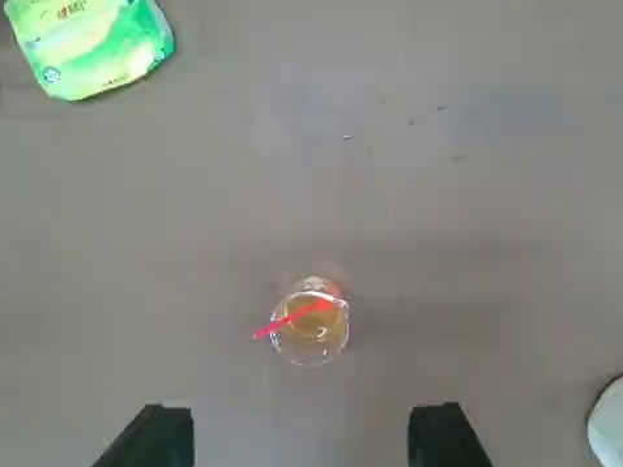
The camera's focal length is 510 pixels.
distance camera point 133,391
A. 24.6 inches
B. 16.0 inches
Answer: A.
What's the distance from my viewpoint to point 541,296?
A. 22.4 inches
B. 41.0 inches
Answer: A.
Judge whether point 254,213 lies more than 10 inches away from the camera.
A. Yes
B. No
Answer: A.
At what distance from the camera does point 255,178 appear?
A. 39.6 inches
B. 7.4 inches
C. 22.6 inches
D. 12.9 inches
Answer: C.
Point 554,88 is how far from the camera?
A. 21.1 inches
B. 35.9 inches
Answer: A.
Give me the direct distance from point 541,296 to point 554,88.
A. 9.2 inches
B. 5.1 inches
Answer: A.
